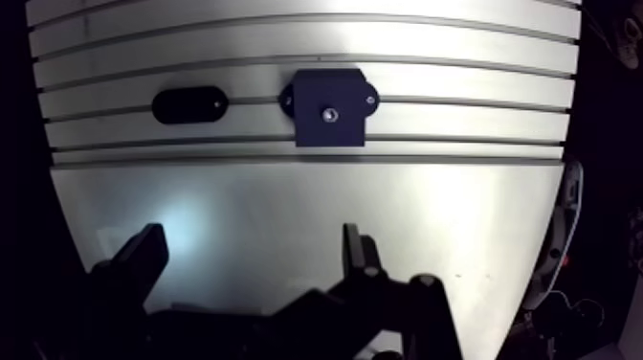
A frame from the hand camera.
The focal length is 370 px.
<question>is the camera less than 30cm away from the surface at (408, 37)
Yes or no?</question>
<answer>no</answer>
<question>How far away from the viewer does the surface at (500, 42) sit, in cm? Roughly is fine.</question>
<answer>39cm</answer>
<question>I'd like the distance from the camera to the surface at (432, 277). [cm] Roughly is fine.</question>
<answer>12cm</answer>
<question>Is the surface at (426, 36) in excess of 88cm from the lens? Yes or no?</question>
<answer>no</answer>
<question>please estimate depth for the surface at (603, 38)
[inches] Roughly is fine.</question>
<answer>45in</answer>
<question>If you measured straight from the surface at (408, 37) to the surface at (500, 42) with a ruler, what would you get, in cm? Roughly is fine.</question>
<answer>12cm</answer>
